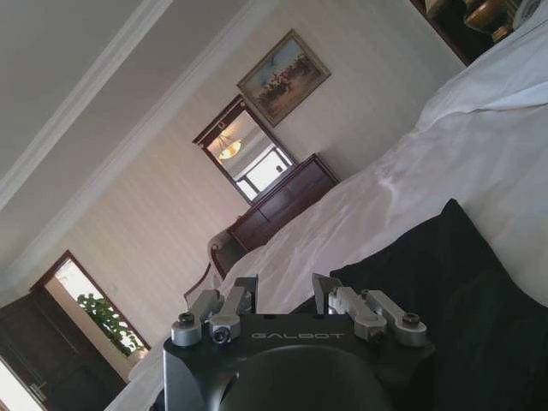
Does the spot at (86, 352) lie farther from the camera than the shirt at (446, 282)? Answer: Yep
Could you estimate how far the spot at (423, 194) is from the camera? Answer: 48.4 centimetres
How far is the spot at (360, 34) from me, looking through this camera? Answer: 324.8 centimetres
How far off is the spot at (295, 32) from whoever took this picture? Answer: 336.3 centimetres
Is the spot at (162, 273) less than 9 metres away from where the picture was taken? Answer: Yep
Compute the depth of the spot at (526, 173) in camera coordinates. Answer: 30.0 centimetres
